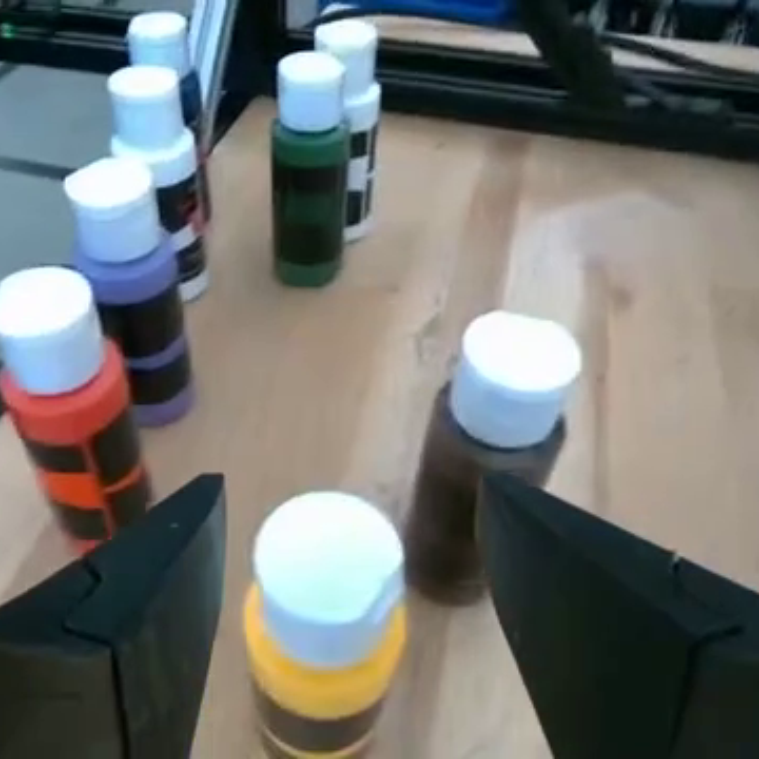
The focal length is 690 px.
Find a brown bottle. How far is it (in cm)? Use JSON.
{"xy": [498, 424], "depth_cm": 15.6}
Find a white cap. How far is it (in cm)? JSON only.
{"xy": [329, 547], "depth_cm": 12.0}
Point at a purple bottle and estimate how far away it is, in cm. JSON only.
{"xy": [123, 251], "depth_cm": 21.0}
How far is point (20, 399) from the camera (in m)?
0.176
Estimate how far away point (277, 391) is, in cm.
28.0
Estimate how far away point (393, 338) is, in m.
0.301
